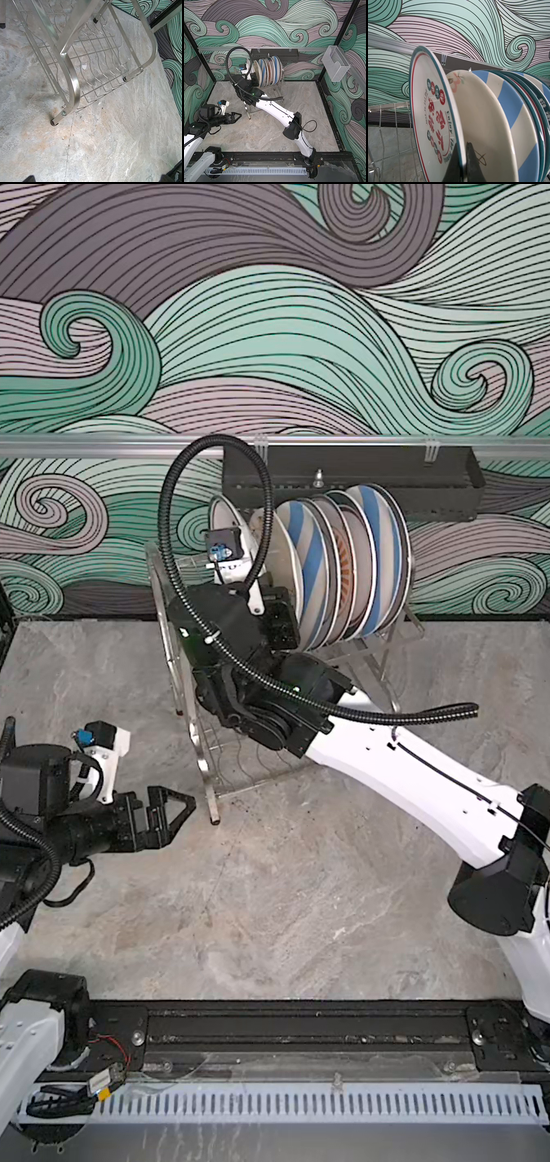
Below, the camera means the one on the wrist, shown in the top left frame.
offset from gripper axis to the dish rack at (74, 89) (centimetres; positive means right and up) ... [-2.9, 3.0]
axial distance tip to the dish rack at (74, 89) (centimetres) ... 10.5
